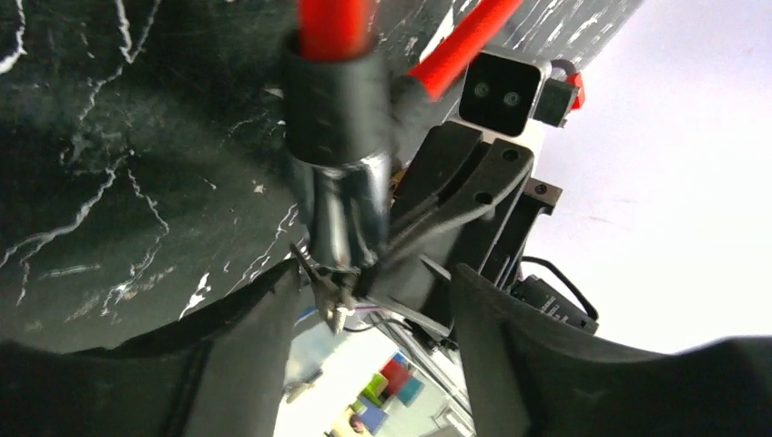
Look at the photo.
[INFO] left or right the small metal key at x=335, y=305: left
